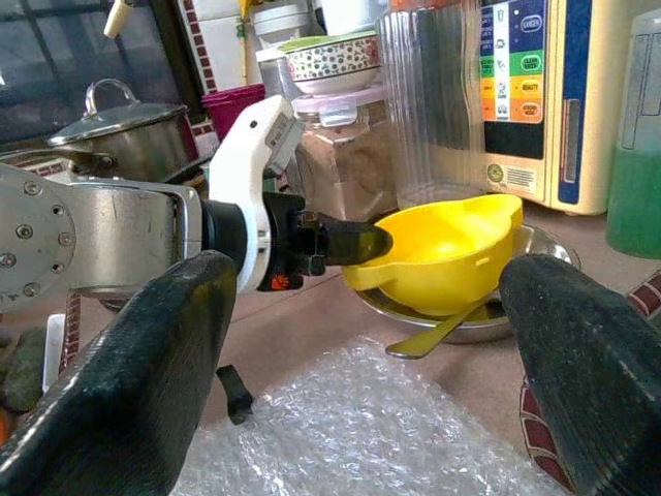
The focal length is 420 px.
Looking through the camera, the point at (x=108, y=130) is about 53.7 centimetres away.
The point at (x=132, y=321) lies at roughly 6.5 centimetres from the camera.
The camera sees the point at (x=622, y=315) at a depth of 6.5 centimetres.
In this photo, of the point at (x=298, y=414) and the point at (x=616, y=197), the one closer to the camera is the point at (x=298, y=414).
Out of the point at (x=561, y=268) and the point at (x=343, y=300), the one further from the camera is the point at (x=343, y=300).
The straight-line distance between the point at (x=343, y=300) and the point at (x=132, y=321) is 28.6 centimetres.
